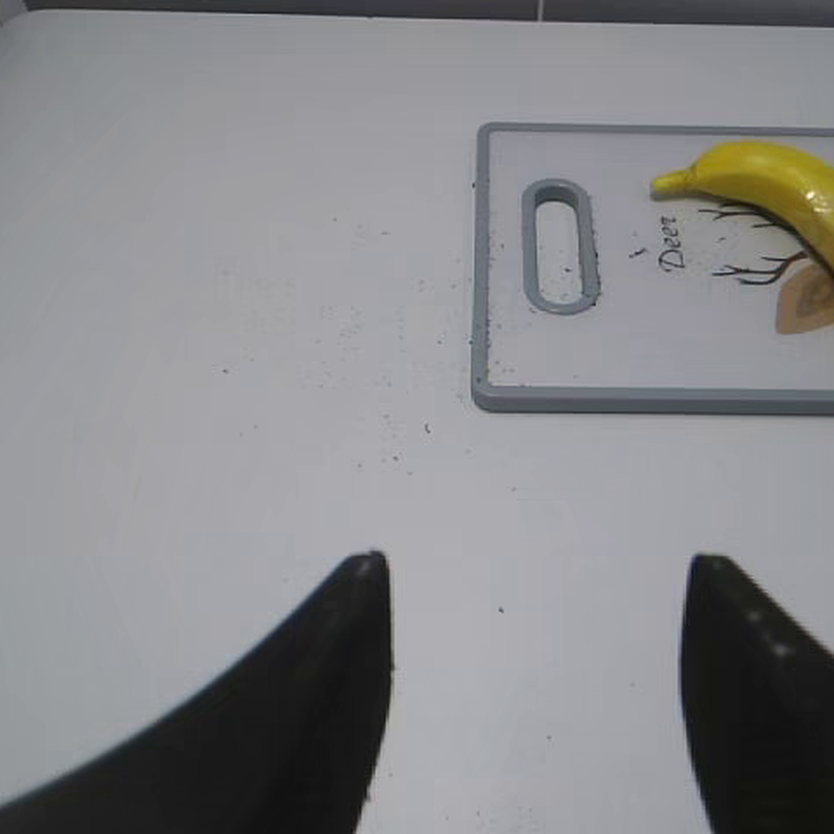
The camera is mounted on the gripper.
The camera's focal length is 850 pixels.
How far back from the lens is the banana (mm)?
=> The range from the camera to the banana is 457 mm.
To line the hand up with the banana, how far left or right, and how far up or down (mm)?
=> The sideways and vertical offset from the gripper's axis to the banana is 158 mm right and 4 mm up.
